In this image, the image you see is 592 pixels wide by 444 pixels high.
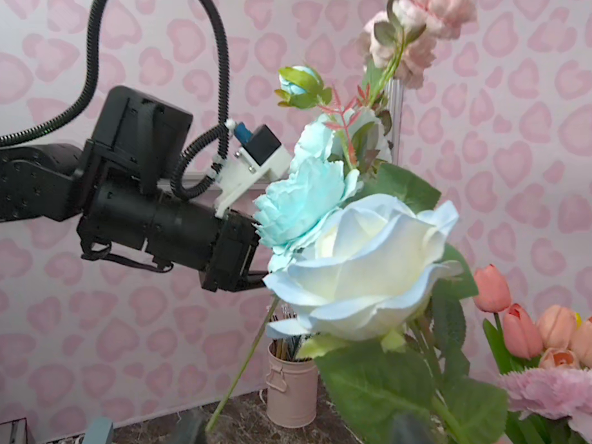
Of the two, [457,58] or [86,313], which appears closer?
[86,313]

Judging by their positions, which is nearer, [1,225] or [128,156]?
[128,156]

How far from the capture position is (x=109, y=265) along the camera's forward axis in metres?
0.782

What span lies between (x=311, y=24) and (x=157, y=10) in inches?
12.07

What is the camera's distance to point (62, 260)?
0.743 m

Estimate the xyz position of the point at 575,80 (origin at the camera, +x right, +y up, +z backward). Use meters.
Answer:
(0.429, 0.205, -0.650)

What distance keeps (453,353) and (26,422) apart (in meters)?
0.786

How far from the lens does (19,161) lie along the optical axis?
13.46 inches

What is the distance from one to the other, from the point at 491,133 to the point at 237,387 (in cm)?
69.3

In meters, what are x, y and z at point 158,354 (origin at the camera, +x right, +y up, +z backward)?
(-0.265, -0.234, -0.854)

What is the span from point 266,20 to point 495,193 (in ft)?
1.731

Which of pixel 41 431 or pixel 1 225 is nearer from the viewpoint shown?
pixel 1 225

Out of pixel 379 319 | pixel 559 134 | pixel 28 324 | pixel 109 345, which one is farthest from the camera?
pixel 109 345

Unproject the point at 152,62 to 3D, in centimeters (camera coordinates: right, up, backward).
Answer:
(-25.2, 26.3, -74.3)

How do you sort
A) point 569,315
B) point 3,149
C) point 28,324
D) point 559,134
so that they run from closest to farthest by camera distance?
point 3,149 < point 569,315 < point 559,134 < point 28,324

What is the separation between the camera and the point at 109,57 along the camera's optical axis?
71.1cm

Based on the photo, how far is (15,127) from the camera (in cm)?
67.0

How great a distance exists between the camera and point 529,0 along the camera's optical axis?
2.301 feet

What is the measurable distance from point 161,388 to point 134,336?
120 mm

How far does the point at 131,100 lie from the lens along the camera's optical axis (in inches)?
14.01

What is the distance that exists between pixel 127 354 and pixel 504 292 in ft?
2.202

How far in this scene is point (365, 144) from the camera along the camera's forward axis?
0.985 feet

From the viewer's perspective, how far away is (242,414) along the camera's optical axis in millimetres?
810
